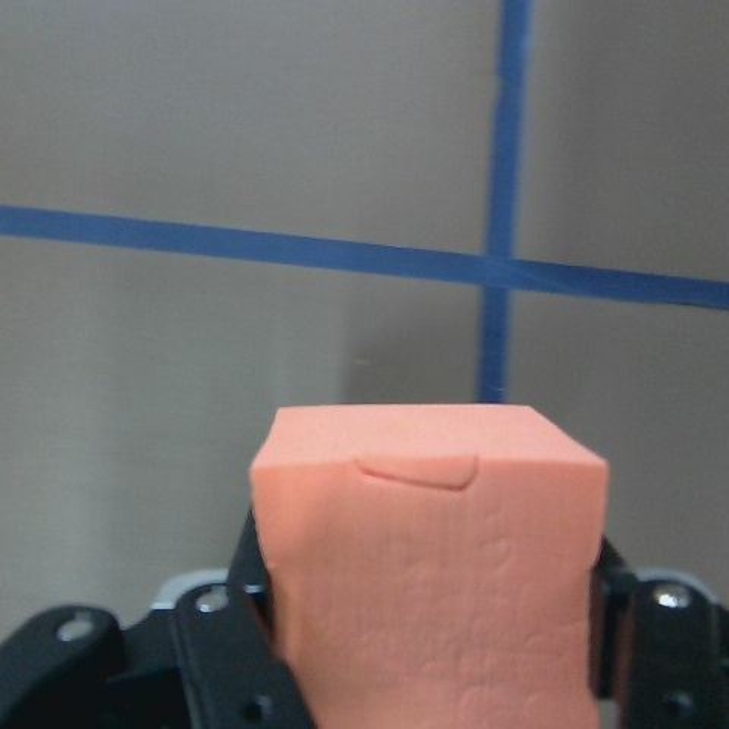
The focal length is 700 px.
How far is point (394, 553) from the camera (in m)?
0.123
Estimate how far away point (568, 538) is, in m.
0.123
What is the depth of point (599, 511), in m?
0.123
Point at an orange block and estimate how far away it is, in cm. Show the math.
Pixel: (432, 532)
Endpoints: (268, 567), (591, 567)
Size in pixels = 591 - 268 = 323 px
Real size ≈ 5.7 cm
Depth = focal length × real size / size in pixels = 700 × 5.7 / 323 = 12.4 cm
